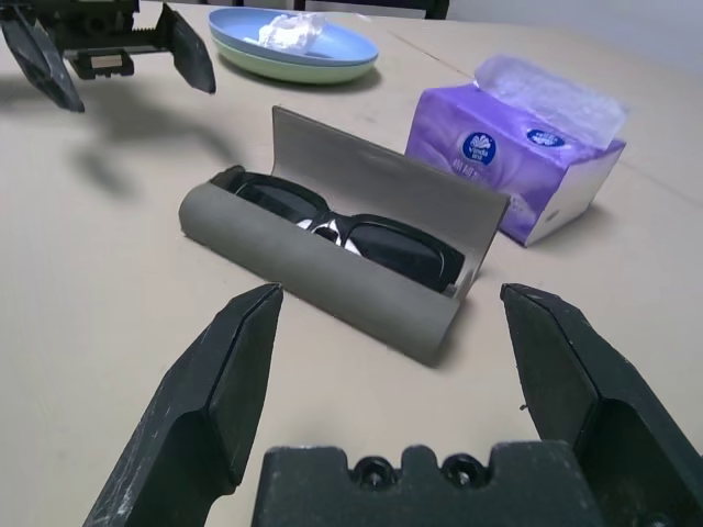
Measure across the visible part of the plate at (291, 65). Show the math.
True size ~ 14.7 cm
Endpoints: (222, 55), (359, 75)
Size in pixels = sqrt((359 - 222)**2 + (75 - 55)**2) = 138 px
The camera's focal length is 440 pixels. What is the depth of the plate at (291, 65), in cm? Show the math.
Depth = focal length * true size / size in pixels = 440 * 14.7 / 138 = 46.9 cm
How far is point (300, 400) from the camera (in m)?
0.173
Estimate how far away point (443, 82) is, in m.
0.549
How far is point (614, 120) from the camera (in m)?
0.272
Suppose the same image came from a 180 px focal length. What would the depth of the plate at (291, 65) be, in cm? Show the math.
Depth = focal length * true size / size in pixels = 180 * 14.7 / 138 = 19.2 cm
